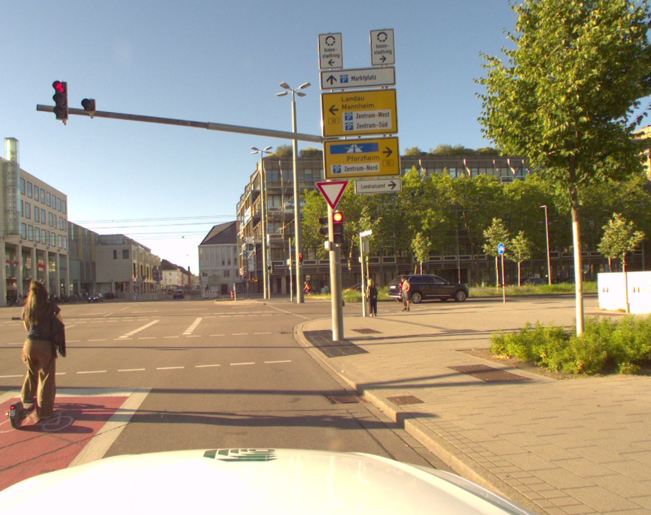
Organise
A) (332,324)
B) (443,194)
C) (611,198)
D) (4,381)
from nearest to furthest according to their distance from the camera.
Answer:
(4,381), (332,324), (443,194), (611,198)

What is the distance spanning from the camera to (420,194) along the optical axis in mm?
74701

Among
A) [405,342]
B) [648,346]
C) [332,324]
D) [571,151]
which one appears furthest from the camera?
[332,324]

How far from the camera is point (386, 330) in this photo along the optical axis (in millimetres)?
13449

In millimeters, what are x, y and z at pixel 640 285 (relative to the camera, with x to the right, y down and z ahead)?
(10250, 1025, 17347)

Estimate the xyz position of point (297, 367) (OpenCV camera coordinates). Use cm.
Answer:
(-57, 197, 792)

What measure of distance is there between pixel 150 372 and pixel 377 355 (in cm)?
437

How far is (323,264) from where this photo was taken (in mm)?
68842

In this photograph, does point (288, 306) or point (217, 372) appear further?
point (288, 306)

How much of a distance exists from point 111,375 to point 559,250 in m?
82.5

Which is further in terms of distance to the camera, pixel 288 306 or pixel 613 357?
pixel 288 306

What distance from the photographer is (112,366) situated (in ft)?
24.4

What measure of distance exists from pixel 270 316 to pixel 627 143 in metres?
14.3

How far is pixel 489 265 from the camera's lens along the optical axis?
248 feet

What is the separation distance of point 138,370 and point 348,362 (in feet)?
12.7

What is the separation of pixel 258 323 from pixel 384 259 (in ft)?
183

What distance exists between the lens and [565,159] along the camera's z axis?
841 centimetres

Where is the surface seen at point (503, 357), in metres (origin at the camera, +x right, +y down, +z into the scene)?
(2.98, 1.75, 8.41)

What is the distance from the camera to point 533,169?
29.0 ft

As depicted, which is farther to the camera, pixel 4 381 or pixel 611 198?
pixel 611 198

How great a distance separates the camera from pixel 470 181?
6549 cm

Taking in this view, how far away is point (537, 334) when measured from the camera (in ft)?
26.6

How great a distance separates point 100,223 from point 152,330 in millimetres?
21071
